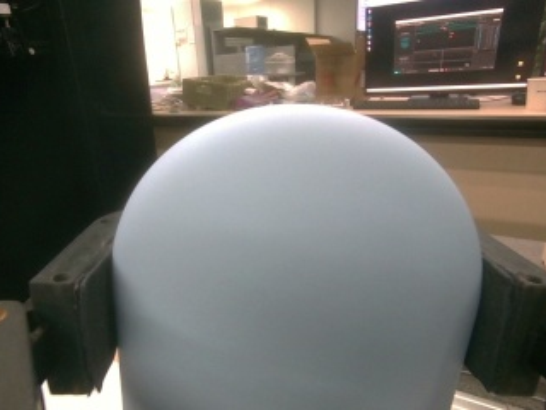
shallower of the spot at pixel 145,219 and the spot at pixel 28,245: The spot at pixel 145,219.
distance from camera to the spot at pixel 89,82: 118.0 cm.
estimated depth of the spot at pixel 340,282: 6.8 cm.
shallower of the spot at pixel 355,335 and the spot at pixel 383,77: The spot at pixel 355,335.
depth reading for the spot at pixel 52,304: 6.4 cm.
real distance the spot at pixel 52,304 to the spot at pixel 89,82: 132.1 cm.
